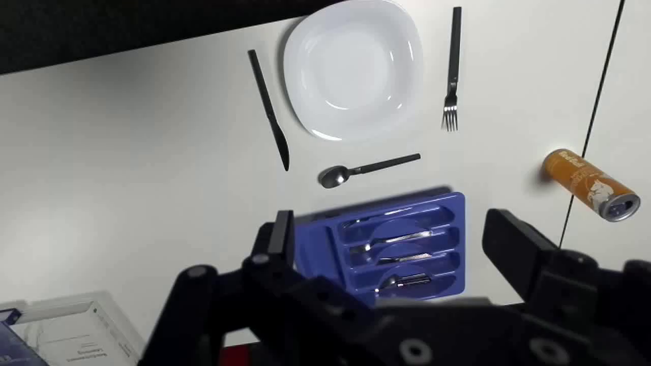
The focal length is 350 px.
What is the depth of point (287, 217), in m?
0.15
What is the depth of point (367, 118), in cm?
60.4
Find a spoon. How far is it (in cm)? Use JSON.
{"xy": [389, 163], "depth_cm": 65.5}
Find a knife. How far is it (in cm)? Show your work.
Location: (269, 109)
Opposite edges: (250, 49), (289, 167)
Size in pixels = sqrt((289 - 250)**2 + (167 - 49)**2) = 124 px
Physical size ~ 21.4 cm
Distance = focal length * physical size / size in pixels = 350 * 21.4 / 124 = 60.4 cm
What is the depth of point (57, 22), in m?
1.25
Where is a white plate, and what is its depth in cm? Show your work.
Location: (300, 60)
Opposite edges: (284, 70), (422, 70)
Size in pixels = 422 - 284 = 138 px
Physical size ~ 22.2 cm
Distance = focal length * physical size / size in pixels = 350 * 22.2 / 138 = 56.3 cm
